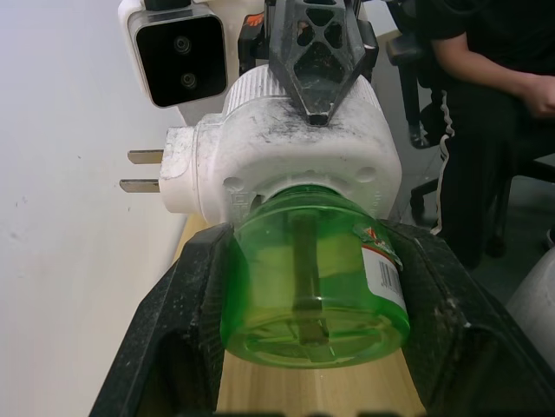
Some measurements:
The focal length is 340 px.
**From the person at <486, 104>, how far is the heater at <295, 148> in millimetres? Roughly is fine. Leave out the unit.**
1010

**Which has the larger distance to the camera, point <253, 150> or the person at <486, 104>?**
person at <486, 104>

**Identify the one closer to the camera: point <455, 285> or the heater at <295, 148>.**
point <455, 285>

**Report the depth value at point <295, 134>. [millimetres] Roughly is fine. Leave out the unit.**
89

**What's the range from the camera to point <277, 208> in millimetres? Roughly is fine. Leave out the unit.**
82

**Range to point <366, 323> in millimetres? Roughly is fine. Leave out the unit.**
69

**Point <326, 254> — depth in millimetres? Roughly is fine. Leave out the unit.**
71

